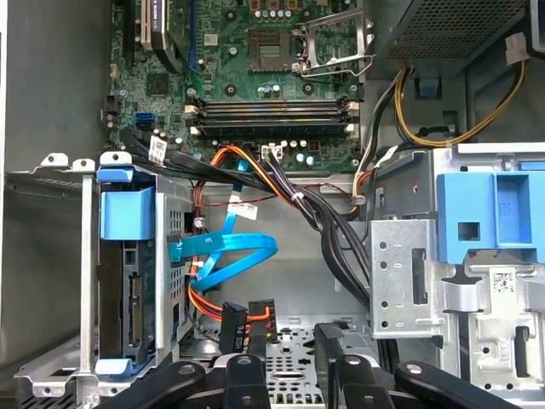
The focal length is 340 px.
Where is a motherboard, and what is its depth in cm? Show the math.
Pixel: (226, 83)
Edge pixels: (111, 86), (361, 86)
Size in the image = 361 − 111 = 250 px
Actual size ≈ 24.3 cm
Depth = focal length × actual size / size in the image = 340 × 24.3 / 250 = 33.0 cm
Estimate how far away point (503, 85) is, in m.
0.275
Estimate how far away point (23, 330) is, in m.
0.209
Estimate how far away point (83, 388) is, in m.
0.181
